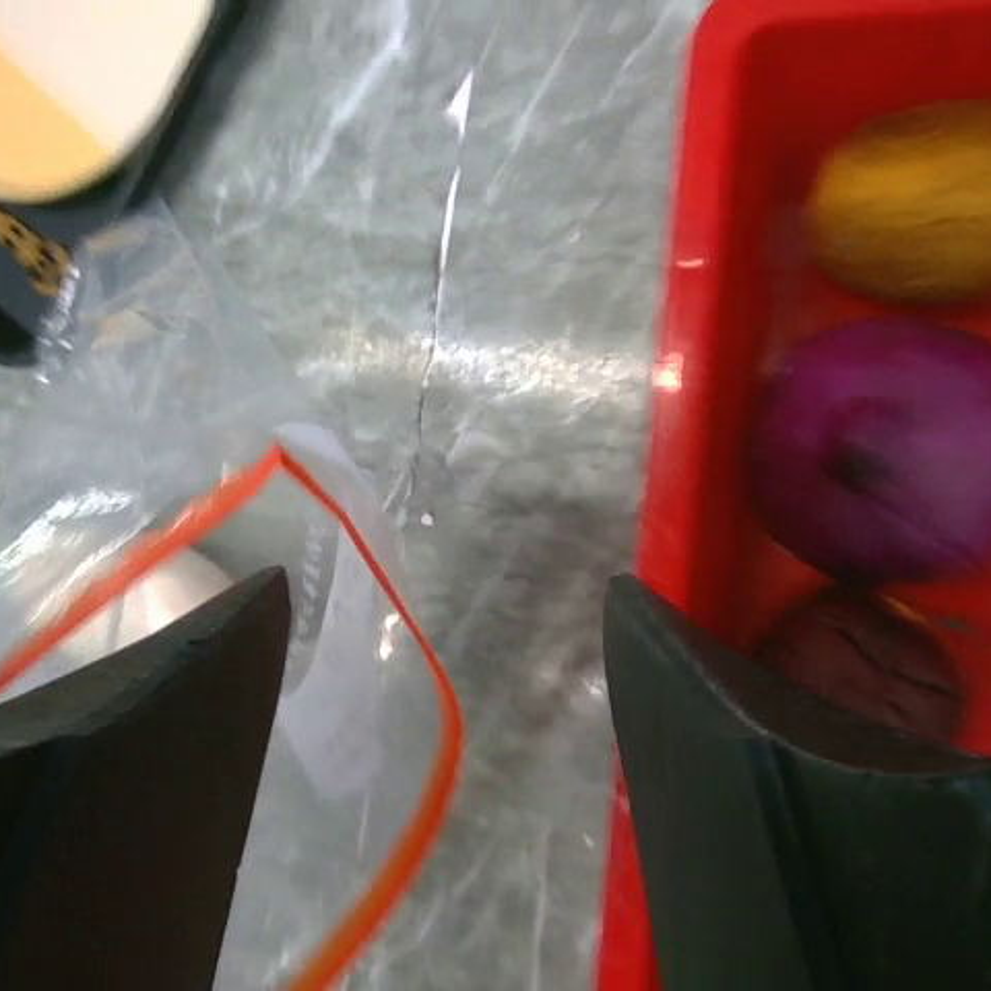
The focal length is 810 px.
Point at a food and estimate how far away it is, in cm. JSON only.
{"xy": [942, 201], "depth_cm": 21.6}
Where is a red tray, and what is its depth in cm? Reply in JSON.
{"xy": [787, 73], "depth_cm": 22.0}
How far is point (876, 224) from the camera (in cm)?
22.3
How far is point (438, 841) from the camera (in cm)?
32.8
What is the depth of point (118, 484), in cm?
37.8
